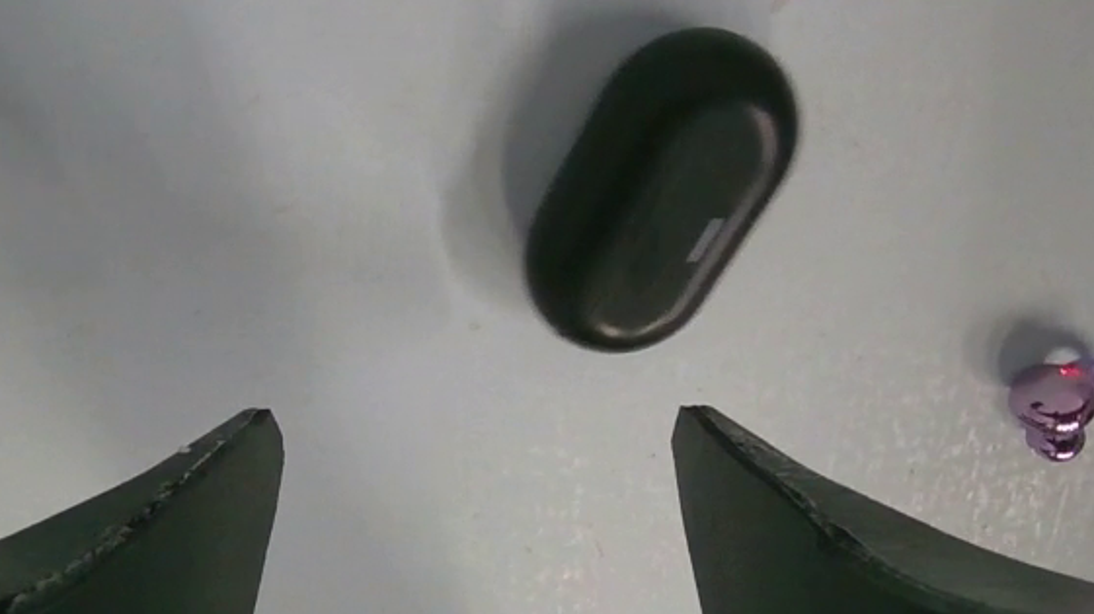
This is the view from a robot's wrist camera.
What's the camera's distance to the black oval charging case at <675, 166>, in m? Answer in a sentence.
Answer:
Looking through the camera, the black oval charging case at <675, 166> is about 0.151m away.
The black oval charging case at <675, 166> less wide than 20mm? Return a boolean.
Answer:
False
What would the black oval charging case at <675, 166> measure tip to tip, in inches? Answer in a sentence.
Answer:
In the real world, the longest dimension of the black oval charging case at <675, 166> is about 2.5in.
